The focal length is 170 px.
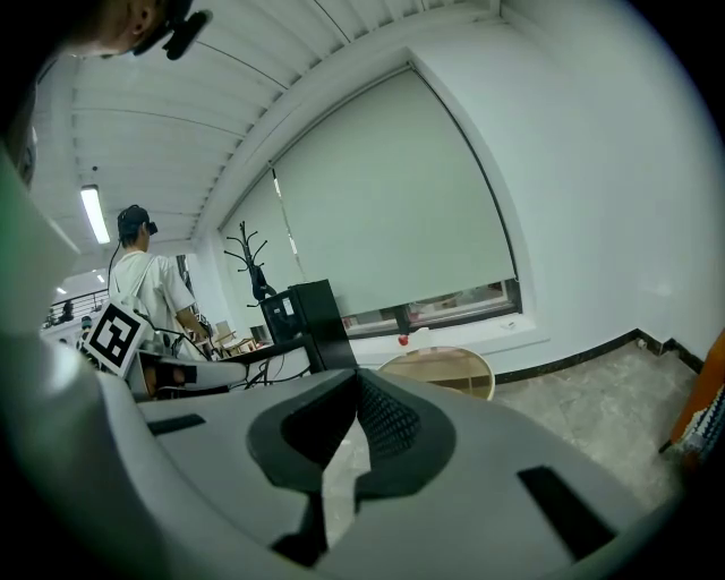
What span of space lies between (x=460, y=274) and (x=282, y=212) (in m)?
1.792

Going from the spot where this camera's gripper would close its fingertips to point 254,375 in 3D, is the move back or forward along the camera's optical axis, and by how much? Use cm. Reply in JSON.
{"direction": "forward", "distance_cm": 8.9}

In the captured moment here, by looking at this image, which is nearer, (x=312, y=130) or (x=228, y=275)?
(x=312, y=130)

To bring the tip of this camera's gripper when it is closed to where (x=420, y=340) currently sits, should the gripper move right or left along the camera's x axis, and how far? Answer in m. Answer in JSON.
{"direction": "right", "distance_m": 0.422}

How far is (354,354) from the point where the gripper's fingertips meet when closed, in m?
1.367

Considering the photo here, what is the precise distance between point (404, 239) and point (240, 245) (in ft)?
7.716

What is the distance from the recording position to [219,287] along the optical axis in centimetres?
239.2

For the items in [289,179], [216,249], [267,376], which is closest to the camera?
[267,376]

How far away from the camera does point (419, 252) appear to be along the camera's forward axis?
1.160 meters

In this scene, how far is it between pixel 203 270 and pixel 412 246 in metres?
3.794

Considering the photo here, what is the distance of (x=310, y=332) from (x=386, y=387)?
102.3 cm

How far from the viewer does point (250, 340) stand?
6.892 feet

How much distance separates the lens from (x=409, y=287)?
1241 mm

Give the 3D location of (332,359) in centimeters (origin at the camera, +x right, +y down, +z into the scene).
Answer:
(-20.6, 50.3, 113.0)

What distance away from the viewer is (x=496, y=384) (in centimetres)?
90.0

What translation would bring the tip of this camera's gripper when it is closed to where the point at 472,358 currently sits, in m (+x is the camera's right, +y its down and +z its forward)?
(0.589, 0.322, 0.667)

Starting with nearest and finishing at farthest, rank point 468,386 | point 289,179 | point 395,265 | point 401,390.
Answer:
point 401,390 < point 468,386 < point 395,265 < point 289,179

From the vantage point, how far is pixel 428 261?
44.99 inches

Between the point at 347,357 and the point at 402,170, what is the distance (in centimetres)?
146.0

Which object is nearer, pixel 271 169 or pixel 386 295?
pixel 386 295

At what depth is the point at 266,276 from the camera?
201.1cm

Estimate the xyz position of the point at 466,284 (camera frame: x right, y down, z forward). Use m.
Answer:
(0.702, -0.016, 1.057)

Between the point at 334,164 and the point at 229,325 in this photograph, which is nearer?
the point at 334,164

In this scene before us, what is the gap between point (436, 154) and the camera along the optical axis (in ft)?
3.125

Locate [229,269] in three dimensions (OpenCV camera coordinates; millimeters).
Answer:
(-2277, -313, 2511)

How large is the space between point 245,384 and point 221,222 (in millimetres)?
3376

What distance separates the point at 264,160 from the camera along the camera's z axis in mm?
1562
